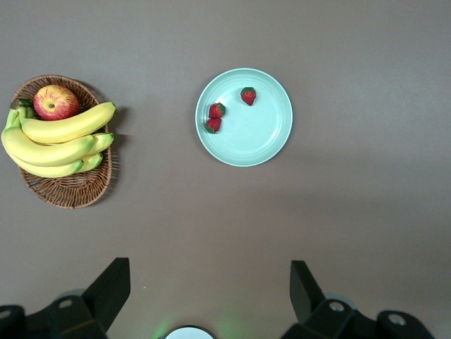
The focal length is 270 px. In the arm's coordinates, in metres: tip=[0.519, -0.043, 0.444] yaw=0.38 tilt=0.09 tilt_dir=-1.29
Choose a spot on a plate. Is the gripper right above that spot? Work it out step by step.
Plate: at (252, 133)
Where the gripper would land: (225, 164)
Offset right in the image ≈ 0.060 m
Offset up in the image ≈ 0.067 m
Image right, in the arm's axes = (cos(yaw), sin(yaw)) = (cos(0.38), sin(0.38)) = (0.929, 0.371)
Image up, in the arm's axes = (-sin(yaw), cos(yaw)) = (-0.371, 0.929)
Move = offset right × image right + offset up × image up = 0.060 × (0.929, 0.371) + 0.067 × (-0.371, 0.929) = (0.031, 0.085) m
Goal = tip + move = (0.519, -0.043) + (0.031, 0.085) = (0.550, 0.042) m
Length of the move = √(0.031² + 0.085²) = 0.090 m
Lined up (within 0.02 m)? 0.090 ≥ 0.02, so no
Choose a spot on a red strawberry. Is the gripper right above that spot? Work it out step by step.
Red strawberry: at (248, 92)
Where the gripper would land: (225, 164)
Offset right in the image ≈ 0.050 m
Offset up in the image ≈ 0.149 m
Image right, in the arm's axes = (cos(yaw), sin(yaw)) = (cos(0.38), sin(0.38)) = (0.929, 0.371)
Image up, in the arm's axes = (-sin(yaw), cos(yaw)) = (-0.371, 0.929)
Move = offset right × image right + offset up × image up = 0.050 × (0.929, 0.371) + 0.149 × (-0.371, 0.929) = (-0.009, 0.157) m
Goal = tip + move = (0.519, -0.043) + (-0.009, 0.157) = (0.510, 0.114) m
Length of the move = √((-0.009)² + 0.157²) = 0.157 m
Lined up (within 0.02 m)? 0.157 ≥ 0.02, so no
